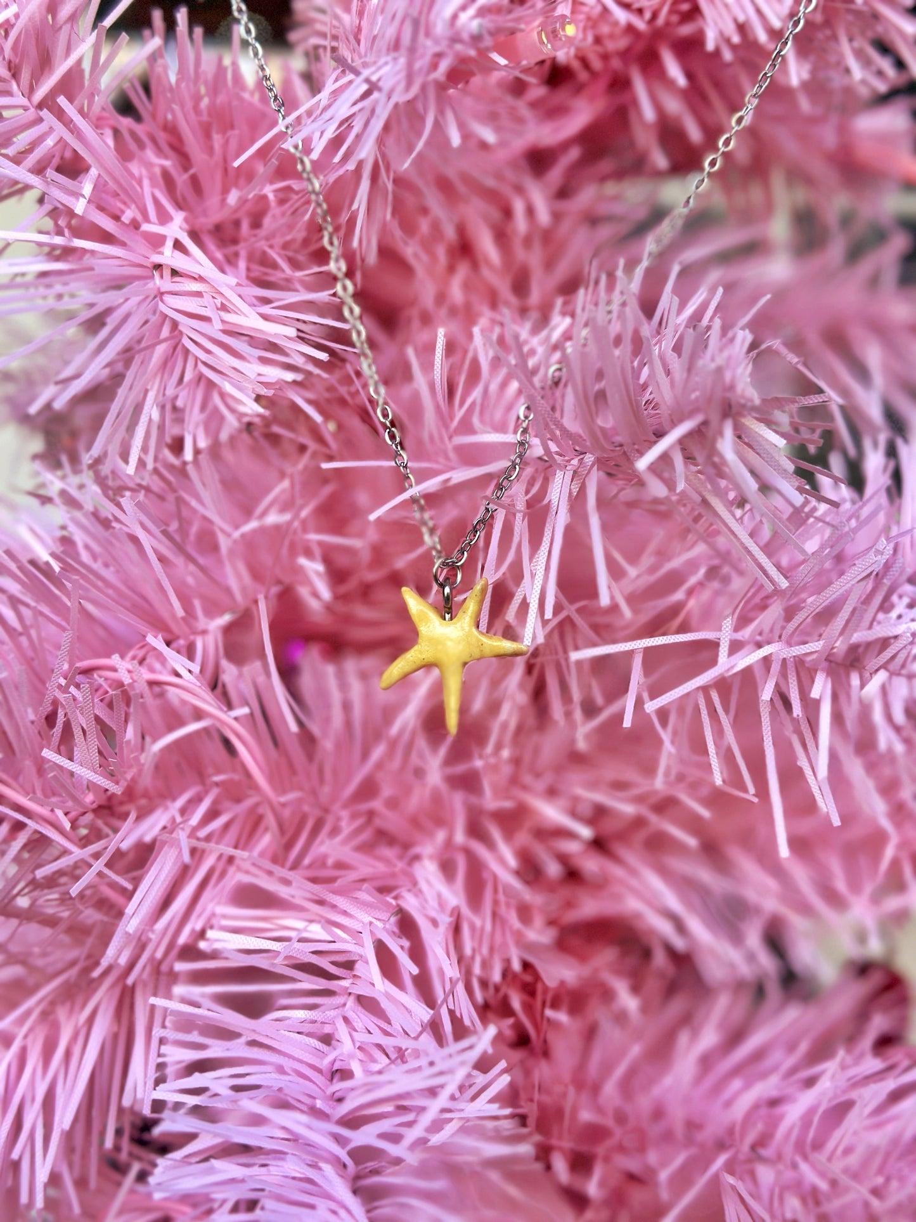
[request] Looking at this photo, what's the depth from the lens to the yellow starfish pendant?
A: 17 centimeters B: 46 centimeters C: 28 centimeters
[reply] A
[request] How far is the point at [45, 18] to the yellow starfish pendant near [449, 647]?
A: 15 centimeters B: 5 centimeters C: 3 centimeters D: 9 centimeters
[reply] D
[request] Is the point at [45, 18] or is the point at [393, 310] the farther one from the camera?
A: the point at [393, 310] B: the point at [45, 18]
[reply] A
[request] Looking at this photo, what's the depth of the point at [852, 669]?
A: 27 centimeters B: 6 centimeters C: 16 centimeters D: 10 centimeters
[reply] C
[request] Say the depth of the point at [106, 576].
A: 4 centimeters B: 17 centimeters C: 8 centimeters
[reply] B
